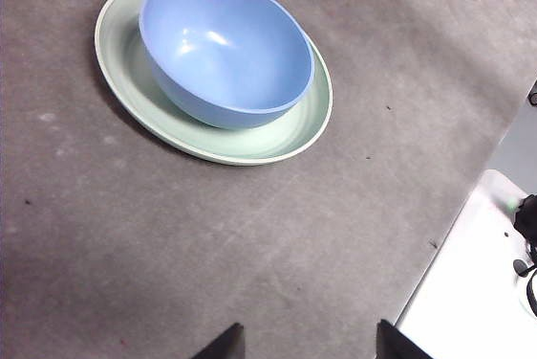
**Question:** How far should the end effector advance along its axis to be level with the blue bowl located at [227, 58]? A rough figure will do.
**Answer:** 324 mm

**Question:** Left or right of the claw is the blue bowl located at [227, 58]?
**Answer:** Left

